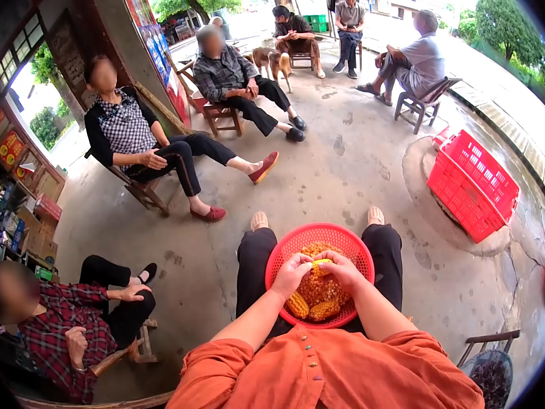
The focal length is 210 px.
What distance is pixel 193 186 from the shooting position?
3.569ft

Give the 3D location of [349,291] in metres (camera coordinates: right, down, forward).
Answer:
(0.193, 0.219, 0.471)

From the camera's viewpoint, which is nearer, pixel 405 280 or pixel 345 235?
pixel 345 235

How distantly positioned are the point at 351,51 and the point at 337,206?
7.533 feet

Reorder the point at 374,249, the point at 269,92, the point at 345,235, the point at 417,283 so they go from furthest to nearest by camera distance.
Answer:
the point at 269,92 → the point at 417,283 → the point at 345,235 → the point at 374,249

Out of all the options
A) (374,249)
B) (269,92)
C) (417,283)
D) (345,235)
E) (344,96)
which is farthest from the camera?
(344,96)

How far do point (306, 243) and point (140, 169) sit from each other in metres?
0.967

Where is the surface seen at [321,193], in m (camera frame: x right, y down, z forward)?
(0.297, -0.067, 1.243)

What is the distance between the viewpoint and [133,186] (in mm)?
1150

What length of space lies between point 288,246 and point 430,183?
111.7 cm

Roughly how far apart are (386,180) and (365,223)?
1.377 feet

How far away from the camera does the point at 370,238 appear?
608 millimetres

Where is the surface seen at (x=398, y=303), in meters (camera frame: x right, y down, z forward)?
(0.345, 0.273, 0.451)

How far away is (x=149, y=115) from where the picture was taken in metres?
1.029

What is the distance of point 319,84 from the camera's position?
2.180 m

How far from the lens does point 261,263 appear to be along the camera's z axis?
1.862 feet

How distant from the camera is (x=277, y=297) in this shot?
1.523 feet

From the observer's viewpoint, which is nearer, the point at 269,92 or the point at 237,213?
the point at 237,213

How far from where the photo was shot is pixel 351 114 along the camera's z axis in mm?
1714

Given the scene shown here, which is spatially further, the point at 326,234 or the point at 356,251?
the point at 326,234

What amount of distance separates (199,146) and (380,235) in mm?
1042

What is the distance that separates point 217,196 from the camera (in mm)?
1336

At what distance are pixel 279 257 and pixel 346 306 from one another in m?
0.251
